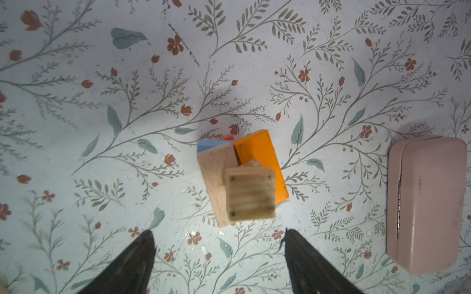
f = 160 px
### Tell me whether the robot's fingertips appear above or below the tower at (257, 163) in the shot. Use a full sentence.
In the shot, the robot's fingertips are below the tower at (257, 163).

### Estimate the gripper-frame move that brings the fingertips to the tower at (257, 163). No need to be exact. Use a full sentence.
The fingertips will meet the tower at (257, 163) after a gripper-frame move of 1 inch to the right, 1 inch up and 1 inch forward.

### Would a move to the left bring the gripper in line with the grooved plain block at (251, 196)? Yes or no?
No.

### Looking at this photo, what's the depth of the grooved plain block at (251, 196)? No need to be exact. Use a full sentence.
Along the camera's viewing axis, the grooved plain block at (251, 196) is 4 inches out.

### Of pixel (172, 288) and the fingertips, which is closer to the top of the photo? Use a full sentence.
The fingertips are closer to the top edge than pixel (172, 288).

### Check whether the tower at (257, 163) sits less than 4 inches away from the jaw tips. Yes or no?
Yes.

